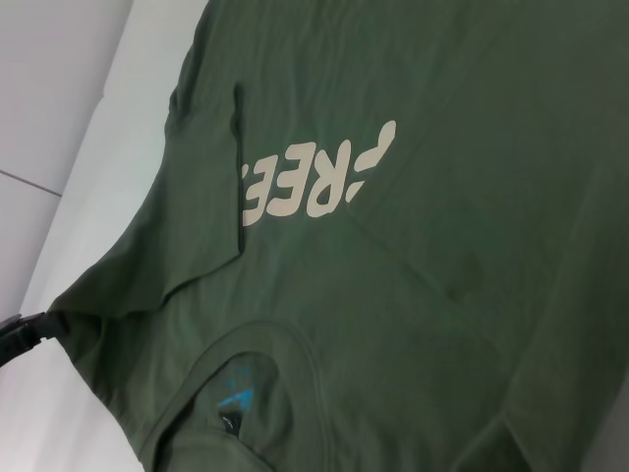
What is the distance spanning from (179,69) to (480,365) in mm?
541

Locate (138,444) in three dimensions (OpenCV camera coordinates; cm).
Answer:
(-13.3, 15.2, 44.0)

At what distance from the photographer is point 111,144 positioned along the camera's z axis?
2.558 feet

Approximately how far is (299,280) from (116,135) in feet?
1.679

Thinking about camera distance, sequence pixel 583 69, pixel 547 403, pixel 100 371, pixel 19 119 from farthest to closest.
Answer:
pixel 19 119 > pixel 100 371 > pixel 583 69 > pixel 547 403

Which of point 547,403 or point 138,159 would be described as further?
point 138,159

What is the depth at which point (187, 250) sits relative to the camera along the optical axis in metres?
0.487

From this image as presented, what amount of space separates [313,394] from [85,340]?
0.267m

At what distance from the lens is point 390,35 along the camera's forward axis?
37.1 cm

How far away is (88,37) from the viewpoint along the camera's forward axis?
0.930 m

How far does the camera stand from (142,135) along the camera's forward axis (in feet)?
2.278

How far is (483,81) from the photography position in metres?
0.297

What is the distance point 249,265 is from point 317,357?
0.110 m

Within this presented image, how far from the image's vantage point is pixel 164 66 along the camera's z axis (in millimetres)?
719

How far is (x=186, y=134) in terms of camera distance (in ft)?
1.874

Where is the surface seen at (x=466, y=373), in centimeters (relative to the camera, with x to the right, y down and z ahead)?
(6.2, 5.7, 25.2)

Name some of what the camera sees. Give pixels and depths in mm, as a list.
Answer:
- pale grey panel [49, 80]: 891 mm

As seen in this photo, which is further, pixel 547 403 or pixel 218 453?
pixel 218 453
